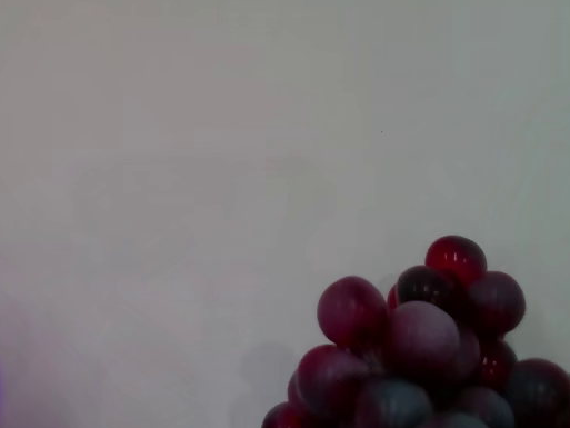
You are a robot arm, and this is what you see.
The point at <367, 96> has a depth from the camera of 12.4 inches.
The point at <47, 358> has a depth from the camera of 9.7 inches.
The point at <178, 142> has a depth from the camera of 12.1 inches.
